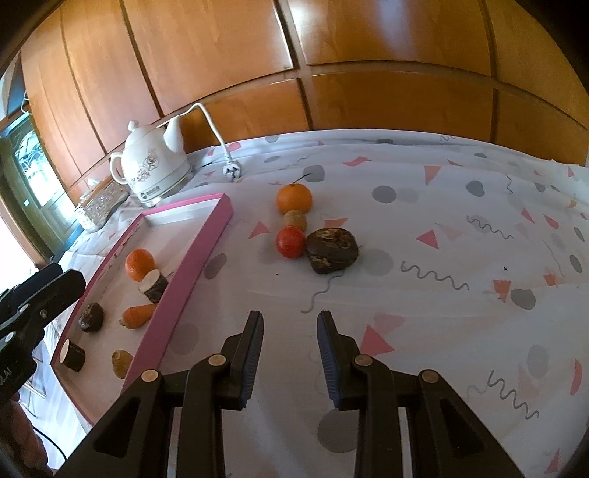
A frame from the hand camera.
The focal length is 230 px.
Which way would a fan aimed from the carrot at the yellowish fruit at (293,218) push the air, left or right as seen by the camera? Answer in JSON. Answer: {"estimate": "right"}
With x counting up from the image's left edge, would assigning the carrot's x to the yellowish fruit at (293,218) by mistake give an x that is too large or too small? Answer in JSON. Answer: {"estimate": "too small"}
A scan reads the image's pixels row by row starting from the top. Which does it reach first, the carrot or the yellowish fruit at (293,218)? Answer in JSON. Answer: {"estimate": "the yellowish fruit"}
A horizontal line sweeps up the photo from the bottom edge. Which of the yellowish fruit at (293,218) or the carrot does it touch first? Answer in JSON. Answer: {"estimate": "the carrot"}
